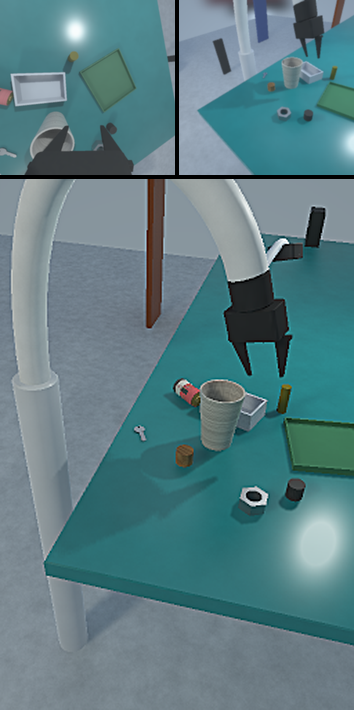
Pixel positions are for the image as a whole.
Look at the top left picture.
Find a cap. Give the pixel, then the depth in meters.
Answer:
[111, 128], 0.312 meters

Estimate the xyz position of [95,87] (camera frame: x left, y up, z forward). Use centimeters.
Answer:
(-2.2, -0.1, 30.2)

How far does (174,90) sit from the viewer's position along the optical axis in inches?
67.25

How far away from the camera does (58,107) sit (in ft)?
0.933

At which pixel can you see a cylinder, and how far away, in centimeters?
(73, 56), 22.1 centimeters

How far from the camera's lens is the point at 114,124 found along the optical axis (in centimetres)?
34.4

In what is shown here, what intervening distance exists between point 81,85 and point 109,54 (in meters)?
0.121

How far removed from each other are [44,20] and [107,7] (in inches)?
6.64

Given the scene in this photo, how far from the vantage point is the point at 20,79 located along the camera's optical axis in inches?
9.76

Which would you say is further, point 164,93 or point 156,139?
point 156,139

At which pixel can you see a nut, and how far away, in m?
(97,144), 0.314 m

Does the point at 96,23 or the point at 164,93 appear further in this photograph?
the point at 164,93

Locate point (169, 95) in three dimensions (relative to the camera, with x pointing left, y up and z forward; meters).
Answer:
(-0.324, -0.031, 0.396)

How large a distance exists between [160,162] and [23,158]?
2.549 m

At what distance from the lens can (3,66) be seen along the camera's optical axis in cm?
23.8

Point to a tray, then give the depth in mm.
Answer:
(38, 88), 262 mm

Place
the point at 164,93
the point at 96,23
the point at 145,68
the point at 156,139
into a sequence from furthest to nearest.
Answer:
the point at 156,139
the point at 164,93
the point at 145,68
the point at 96,23

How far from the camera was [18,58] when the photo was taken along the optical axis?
0.243m

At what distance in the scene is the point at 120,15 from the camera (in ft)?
0.962

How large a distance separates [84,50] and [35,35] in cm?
11.9

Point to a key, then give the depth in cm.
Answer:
(5,152), 26.3 cm

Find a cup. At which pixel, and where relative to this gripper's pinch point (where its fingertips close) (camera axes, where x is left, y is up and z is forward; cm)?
(49,135), offset (8.9, -5.5, 9.1)

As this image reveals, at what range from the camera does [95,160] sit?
0.086 meters
